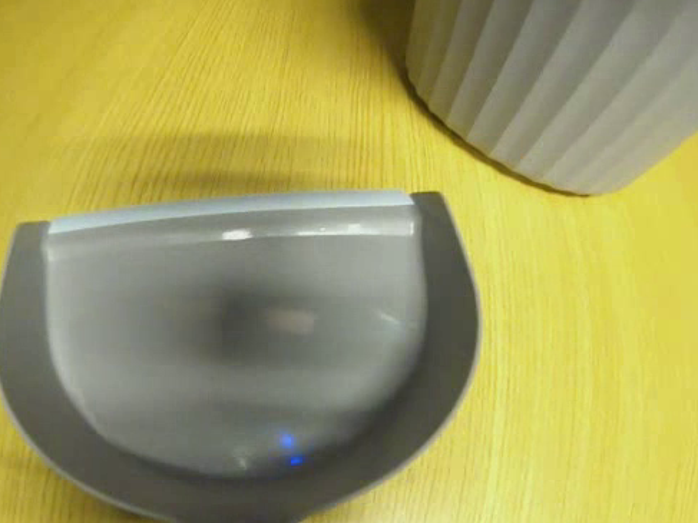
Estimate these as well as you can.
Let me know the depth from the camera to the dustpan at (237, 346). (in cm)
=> 17.3
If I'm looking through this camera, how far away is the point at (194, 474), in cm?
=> 14.6
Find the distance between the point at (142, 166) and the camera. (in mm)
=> 229
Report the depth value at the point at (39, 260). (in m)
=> 0.164
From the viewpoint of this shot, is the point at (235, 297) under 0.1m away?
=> no
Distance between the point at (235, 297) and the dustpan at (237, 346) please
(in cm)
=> 2.3
